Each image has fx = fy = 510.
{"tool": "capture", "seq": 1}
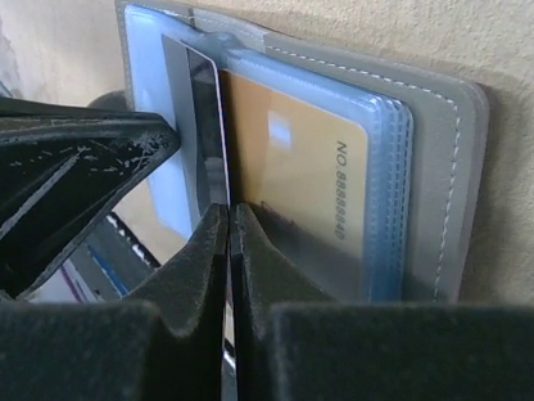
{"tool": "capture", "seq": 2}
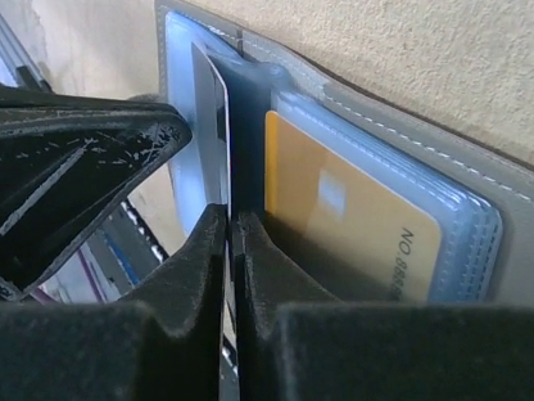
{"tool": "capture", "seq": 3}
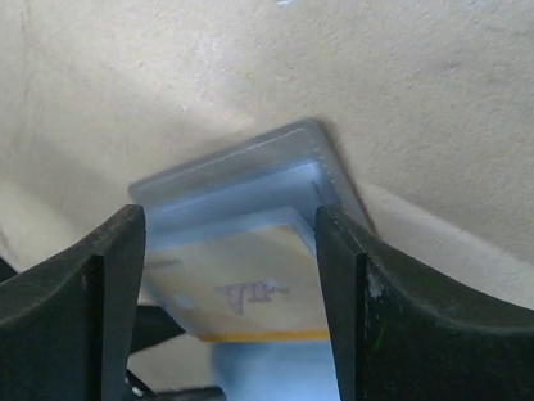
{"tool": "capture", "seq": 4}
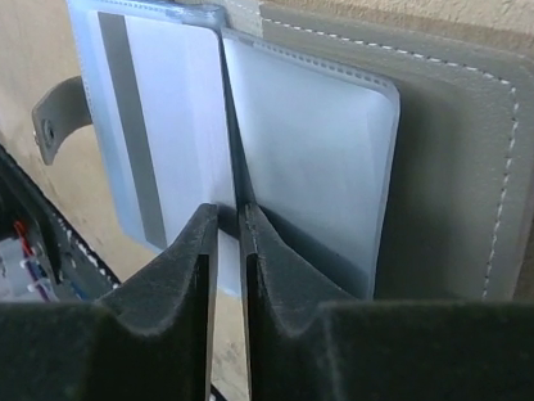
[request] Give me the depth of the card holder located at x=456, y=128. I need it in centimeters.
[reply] 8.6 centimeters
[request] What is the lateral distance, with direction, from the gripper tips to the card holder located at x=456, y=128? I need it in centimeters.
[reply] Right by 3.9 centimeters
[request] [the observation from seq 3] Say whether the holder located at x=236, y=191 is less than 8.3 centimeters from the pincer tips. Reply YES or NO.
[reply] YES
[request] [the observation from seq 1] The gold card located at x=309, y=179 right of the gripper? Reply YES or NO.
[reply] YES
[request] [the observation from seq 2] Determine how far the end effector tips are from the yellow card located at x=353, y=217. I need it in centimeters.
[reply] 5.0 centimeters
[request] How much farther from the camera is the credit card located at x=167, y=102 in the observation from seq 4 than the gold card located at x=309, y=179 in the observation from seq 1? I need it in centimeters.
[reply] 2.4 centimeters
